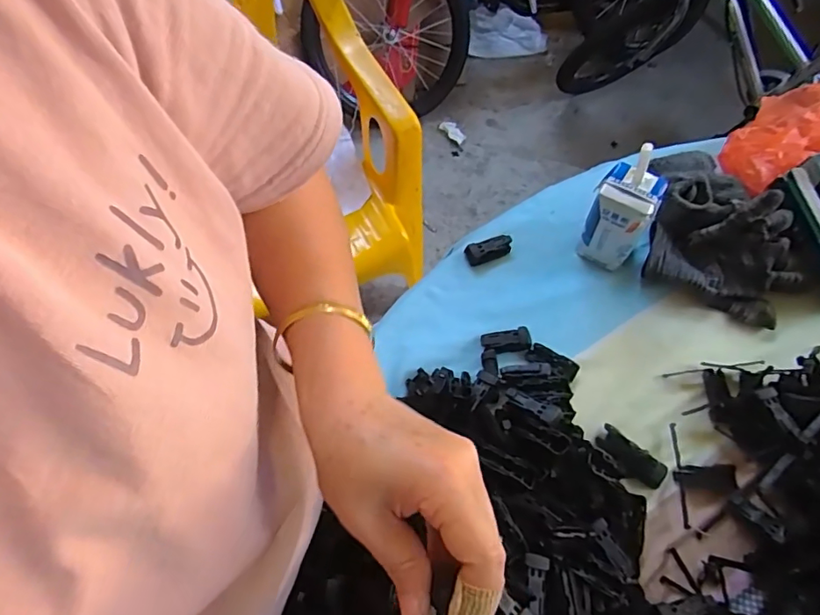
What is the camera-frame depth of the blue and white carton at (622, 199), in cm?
48.9
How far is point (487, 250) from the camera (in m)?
0.539
